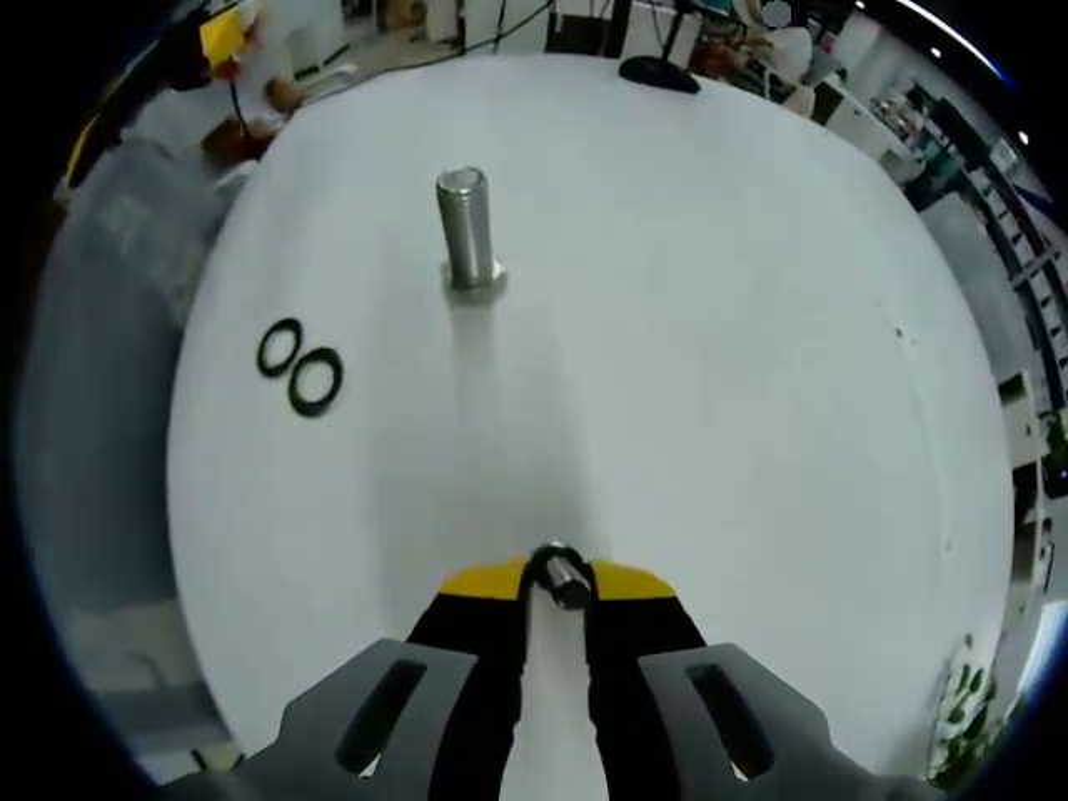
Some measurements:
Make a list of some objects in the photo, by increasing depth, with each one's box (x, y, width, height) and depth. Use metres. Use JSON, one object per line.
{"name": "silver metal bolt", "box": [436, 167, 68, 132], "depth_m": 0.107}
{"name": "black rubber ring", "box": [289, 347, 55, 70], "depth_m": 0.150}

